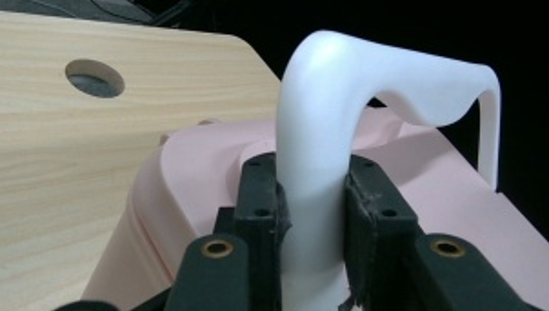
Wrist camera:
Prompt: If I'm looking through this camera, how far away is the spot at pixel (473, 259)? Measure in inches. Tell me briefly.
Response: Somewhere near 2.6 inches.

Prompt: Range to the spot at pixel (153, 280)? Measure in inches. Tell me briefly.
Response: Depth: 4.5 inches.

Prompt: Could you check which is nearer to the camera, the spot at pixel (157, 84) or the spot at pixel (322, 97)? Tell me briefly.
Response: That's the spot at pixel (322, 97).

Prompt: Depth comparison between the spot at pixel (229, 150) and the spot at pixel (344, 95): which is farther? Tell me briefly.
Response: Probably the spot at pixel (229, 150).

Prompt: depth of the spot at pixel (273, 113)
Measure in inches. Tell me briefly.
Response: About 18.4 inches from the camera.

